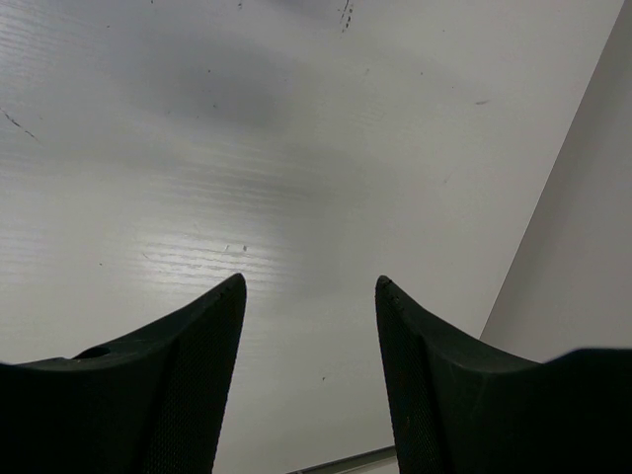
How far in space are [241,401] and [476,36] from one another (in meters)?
0.28

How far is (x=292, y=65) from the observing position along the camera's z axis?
196 mm

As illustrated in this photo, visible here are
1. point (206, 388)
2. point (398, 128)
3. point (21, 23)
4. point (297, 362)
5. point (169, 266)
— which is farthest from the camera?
point (297, 362)

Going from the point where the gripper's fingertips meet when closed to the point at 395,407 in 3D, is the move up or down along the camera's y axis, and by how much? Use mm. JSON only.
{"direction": "down", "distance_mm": 30}

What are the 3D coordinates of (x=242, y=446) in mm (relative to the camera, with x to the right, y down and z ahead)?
(-60, 155, 280)

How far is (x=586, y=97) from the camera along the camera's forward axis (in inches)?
12.38

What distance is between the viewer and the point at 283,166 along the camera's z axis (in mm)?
214

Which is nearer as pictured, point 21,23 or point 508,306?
point 21,23

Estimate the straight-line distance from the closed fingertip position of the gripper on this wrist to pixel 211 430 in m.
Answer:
0.06

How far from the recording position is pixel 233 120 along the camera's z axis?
0.19 metres

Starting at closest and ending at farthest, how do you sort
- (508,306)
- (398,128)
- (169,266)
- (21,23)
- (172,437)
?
(172,437) → (21,23) → (169,266) → (398,128) → (508,306)

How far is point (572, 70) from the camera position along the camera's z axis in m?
0.30

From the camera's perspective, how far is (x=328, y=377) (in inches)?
11.61

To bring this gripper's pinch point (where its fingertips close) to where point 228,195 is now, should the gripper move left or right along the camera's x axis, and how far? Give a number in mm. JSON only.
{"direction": "left", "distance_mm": 45}

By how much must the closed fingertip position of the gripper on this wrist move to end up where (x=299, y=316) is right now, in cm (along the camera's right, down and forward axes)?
(-1.1, 3.6, 11.0)

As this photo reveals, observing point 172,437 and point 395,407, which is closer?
point 172,437

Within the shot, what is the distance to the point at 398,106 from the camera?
23.4cm

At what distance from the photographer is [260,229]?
22.2 cm

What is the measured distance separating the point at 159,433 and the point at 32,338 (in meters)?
0.16

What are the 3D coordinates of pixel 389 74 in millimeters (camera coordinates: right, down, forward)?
(37, -93, 224)

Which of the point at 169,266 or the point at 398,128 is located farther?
the point at 398,128

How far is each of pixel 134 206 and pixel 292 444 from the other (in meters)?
0.23

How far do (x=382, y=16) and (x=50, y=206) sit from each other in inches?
7.47

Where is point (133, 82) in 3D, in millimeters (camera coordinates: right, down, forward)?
(-83, -66, 167)

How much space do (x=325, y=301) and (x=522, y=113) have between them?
20.3cm

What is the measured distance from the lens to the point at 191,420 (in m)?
0.09

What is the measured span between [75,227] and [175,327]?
4.63 inches
